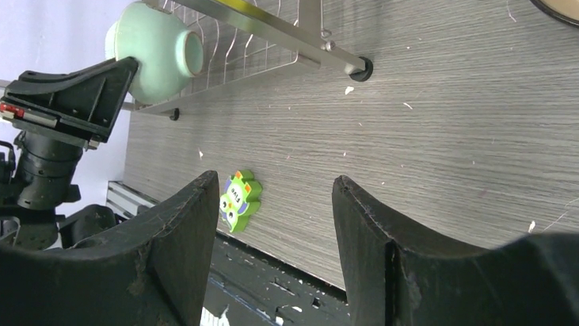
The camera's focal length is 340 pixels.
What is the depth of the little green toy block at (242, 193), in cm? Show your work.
Physical span ≈ 7.4 cm
Edge pixels: (229, 228), (251, 172)
Span in pixels = √((251 - 229)² + (228 - 172)²) = 60 px
Distance = focal length × physical span / span in pixels = 340 × 7.4 / 60 = 41.9 cm
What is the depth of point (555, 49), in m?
0.22
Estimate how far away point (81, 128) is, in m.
0.35
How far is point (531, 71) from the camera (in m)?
0.23
